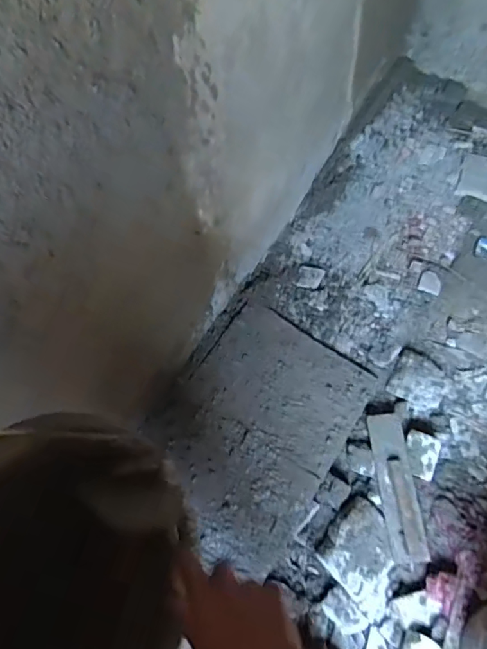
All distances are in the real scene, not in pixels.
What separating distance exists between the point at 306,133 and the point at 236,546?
126.7 centimetres

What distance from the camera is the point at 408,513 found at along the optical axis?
1377 mm

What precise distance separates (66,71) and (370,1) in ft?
5.943

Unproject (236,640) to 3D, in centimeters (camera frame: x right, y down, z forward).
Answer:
(-0.6, 26.5, 41.6)

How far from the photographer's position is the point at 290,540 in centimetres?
145.3

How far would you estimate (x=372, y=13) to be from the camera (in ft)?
6.799

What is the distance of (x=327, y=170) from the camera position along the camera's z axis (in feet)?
6.543

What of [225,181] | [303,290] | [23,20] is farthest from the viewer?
[303,290]

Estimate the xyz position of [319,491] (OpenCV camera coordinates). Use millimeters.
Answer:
(222, 487, 1449)

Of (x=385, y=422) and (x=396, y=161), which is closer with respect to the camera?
(x=385, y=422)

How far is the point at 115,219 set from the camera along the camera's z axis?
0.934m

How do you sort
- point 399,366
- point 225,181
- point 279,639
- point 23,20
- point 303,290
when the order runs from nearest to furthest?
point 279,639 < point 23,20 < point 225,181 < point 399,366 < point 303,290

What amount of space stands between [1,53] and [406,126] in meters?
1.910

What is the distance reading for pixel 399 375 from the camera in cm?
159.0

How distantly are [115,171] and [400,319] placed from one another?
1.191m

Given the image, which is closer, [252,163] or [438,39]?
[252,163]

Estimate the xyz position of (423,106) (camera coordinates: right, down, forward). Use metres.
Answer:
(0.802, -0.968, 2.208)

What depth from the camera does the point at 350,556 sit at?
136.1 cm

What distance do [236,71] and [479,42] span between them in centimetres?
145.9

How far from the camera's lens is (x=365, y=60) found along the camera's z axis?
2232mm

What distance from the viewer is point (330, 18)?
1.352 metres

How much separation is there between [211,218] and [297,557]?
3.227ft

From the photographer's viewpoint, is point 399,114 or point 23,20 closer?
point 23,20
